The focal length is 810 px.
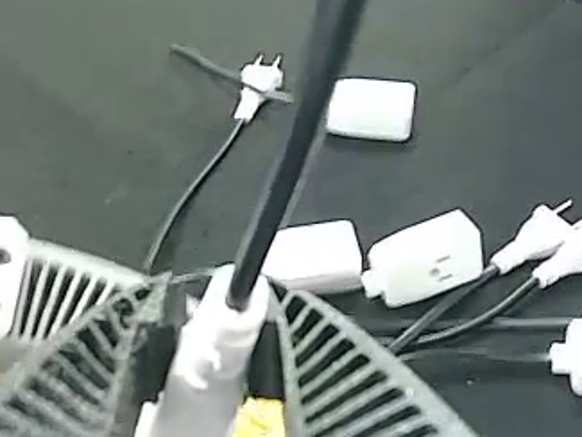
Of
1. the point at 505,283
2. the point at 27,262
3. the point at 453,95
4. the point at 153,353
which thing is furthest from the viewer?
the point at 453,95

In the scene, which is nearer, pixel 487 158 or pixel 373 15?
pixel 487 158

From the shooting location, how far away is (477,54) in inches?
19.13

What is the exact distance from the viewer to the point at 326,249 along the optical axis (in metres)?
0.383

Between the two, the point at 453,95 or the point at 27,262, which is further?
the point at 453,95

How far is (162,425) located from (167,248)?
0.963ft

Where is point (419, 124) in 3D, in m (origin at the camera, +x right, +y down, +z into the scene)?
(0.071, -0.052, 0.452)

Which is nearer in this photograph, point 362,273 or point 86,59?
point 362,273

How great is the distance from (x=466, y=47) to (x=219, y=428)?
16.20 inches

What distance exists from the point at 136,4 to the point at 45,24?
0.211 ft

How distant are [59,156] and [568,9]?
32.2cm

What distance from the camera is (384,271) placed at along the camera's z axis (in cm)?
37.8

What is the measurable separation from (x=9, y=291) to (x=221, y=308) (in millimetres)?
53

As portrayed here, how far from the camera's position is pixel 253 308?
0.116 meters

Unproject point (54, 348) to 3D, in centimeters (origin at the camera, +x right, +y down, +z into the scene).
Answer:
(-3.0, 1.6, 10.2)

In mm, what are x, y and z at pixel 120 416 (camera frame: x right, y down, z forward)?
(-21, 24, 100)

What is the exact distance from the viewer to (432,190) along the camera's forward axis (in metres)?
0.420

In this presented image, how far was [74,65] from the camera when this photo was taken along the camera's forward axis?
514mm

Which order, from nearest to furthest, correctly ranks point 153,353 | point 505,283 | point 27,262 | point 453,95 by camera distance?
point 153,353
point 27,262
point 505,283
point 453,95

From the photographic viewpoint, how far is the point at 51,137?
0.472 m

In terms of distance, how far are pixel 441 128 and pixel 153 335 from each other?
0.357 metres

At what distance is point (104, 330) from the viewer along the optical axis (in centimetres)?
10.8

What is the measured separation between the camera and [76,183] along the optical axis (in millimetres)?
446
